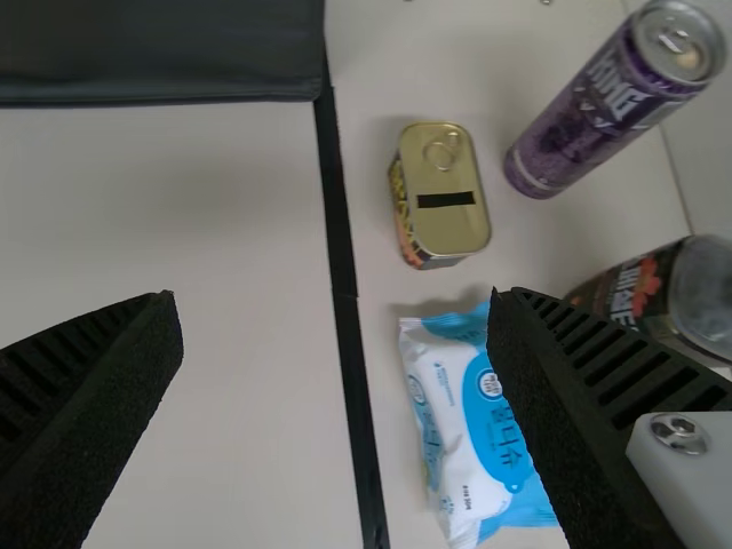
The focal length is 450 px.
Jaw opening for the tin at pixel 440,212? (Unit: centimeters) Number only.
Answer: 6.3
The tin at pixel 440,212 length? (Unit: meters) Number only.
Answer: 0.106
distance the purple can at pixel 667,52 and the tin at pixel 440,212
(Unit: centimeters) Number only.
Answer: 15.3
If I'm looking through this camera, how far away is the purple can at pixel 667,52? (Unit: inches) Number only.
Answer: 9.4
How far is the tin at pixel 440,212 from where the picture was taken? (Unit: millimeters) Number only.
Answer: 312
